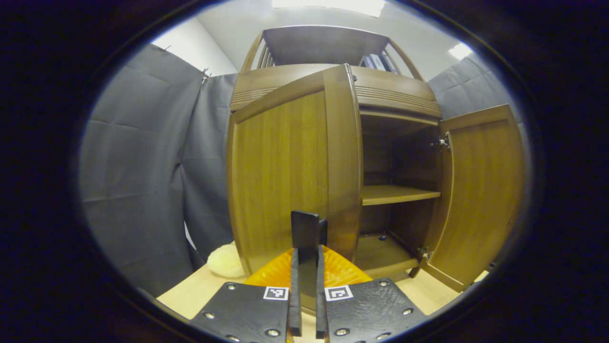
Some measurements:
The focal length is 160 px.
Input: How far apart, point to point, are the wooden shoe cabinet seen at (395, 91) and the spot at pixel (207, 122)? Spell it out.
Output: One hundred seven centimetres.
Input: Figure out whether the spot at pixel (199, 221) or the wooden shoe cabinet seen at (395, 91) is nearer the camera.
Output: The wooden shoe cabinet seen at (395, 91).
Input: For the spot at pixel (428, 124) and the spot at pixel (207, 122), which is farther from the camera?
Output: The spot at pixel (207, 122).
